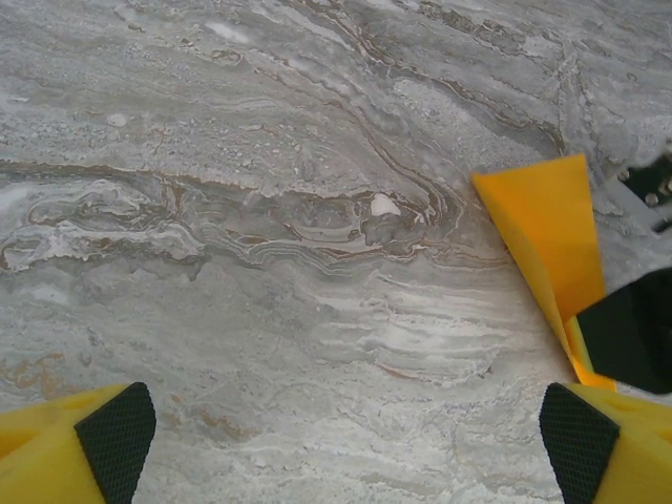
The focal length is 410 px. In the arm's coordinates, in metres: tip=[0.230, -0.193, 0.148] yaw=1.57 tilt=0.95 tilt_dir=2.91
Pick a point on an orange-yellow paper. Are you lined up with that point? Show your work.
Orange-yellow paper: pixel (538, 204)
Where the gripper would land, going straight down: (268, 436)
Error right in the picture ≈ 0.192 m
Error up in the picture ≈ 0.165 m
Picture right, in the arm's axes = (cos(yaw), sin(yaw)) = (cos(1.57), sin(1.57)) = (0.001, 1.000)
Picture up, in the arm's axes = (-sin(yaw), cos(yaw)) = (-1.000, 0.001)
Move = error right · picture right + error up · picture up = 0.192 · (0.001, 1.000) + 0.165 · (-1.000, 0.001) = (-0.165, 0.192) m
Target = tip + move = (0.230, -0.193) + (-0.165, 0.192) = (0.065, -0.001) m
Length of the move = √((-0.165)² + 0.192²) = 0.253 m
Lined up (within 0.02 m)? 0.253 ≥ 0.02, so no
